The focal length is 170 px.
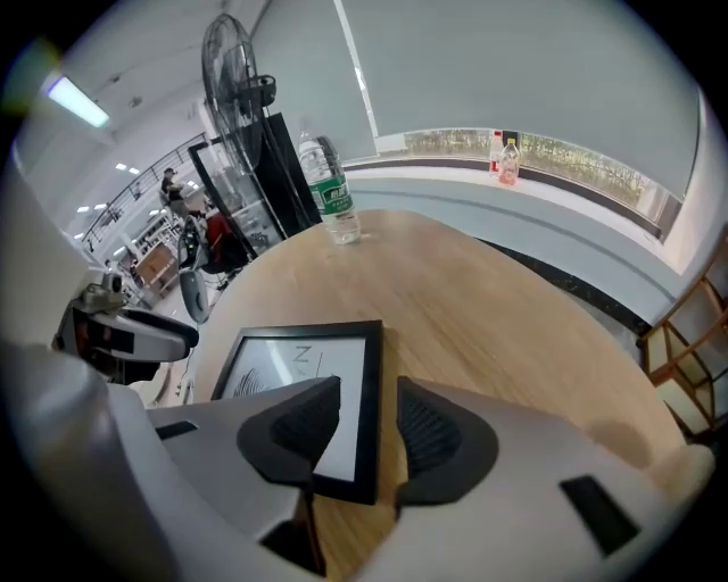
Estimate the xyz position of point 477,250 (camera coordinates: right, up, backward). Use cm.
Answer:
(17.3, 6.5, -23.6)

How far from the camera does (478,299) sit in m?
0.179

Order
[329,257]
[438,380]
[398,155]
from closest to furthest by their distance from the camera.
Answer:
[438,380] → [329,257] → [398,155]

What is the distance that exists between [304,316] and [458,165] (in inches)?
50.58

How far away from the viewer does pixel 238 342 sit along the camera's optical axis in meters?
0.206

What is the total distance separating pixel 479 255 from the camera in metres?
0.228

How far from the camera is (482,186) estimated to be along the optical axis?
0.654 m

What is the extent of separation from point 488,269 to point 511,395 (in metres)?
0.160

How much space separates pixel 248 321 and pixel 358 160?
166.5 centimetres

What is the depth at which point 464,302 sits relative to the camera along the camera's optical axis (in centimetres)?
18.1

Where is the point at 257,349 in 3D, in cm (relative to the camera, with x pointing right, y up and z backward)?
(-13.8, -7.3, -19.3)

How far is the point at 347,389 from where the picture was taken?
14.3cm

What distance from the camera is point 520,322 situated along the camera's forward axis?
14.5 centimetres

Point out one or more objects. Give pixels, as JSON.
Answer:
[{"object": "standing fan", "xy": [233, 85]}]

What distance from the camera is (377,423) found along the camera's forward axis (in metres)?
0.116

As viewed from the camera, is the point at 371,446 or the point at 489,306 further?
the point at 489,306

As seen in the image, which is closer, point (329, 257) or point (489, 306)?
point (489, 306)

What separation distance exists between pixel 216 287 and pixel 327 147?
195.9cm
